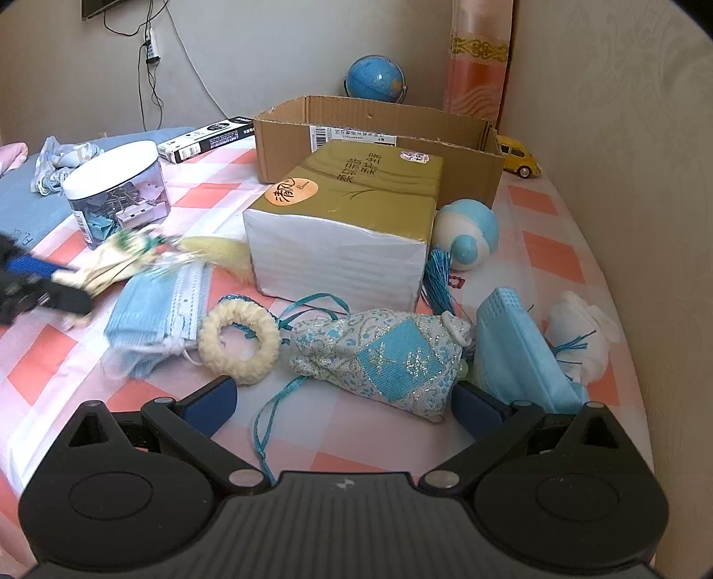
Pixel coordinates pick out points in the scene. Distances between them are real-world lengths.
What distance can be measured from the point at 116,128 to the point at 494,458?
2.153 metres

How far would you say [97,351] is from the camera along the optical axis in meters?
0.162

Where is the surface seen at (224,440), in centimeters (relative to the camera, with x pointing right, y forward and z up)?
(-5.4, 13.3, -6.0)

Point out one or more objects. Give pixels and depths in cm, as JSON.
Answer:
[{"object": "blue patterned sachet", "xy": [383, 357], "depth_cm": 14.0}, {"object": "gold tissue pack", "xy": [351, 222], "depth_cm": 15.1}, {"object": "blue-white ball", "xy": [469, 233], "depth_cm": 19.5}, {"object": "yellow toy car", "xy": [519, 155], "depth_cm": 36.3}, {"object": "black carton", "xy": [209, 137], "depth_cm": 40.0}, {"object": "globe", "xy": [377, 77], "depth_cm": 88.0}]

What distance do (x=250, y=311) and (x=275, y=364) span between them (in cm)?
3.0

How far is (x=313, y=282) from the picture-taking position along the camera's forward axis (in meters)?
0.179

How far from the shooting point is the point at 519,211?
29.2 centimetres

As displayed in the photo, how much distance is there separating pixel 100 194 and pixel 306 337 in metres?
0.218

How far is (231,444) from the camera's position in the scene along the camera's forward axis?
0.132 m

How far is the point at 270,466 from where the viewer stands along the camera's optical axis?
4.97 inches

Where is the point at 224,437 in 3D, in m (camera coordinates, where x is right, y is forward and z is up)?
(-0.054, 0.134, -0.059)

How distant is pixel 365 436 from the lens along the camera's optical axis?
0.454ft

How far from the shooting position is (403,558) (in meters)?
0.037

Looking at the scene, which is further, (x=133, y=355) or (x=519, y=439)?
(x=133, y=355)

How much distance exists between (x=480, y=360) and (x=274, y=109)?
300mm

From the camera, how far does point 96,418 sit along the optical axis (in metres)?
0.065

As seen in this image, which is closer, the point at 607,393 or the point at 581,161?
the point at 607,393

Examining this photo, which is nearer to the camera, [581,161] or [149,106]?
[581,161]
